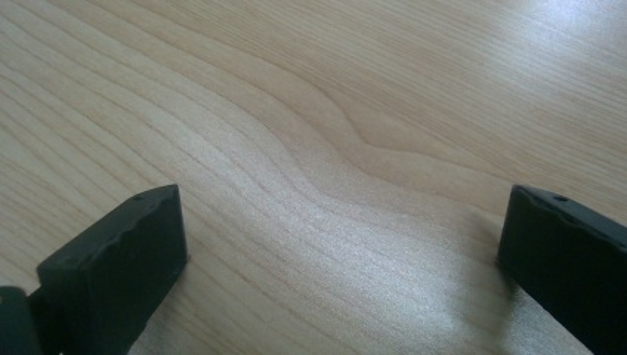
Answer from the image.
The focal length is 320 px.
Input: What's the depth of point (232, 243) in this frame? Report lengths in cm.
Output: The distance between the lens and point (232, 243) is 9.9 centimeters.
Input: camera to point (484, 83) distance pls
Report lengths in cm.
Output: The camera is separated from point (484, 83) by 12.6 centimeters.
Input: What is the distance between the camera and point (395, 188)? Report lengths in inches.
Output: Looking through the camera, point (395, 188) is about 4.2 inches away.
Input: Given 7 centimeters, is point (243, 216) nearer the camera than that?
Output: no
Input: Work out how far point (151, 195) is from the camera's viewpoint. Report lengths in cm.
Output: The distance between the lens and point (151, 195) is 7.6 centimeters.
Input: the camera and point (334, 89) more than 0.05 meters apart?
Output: yes
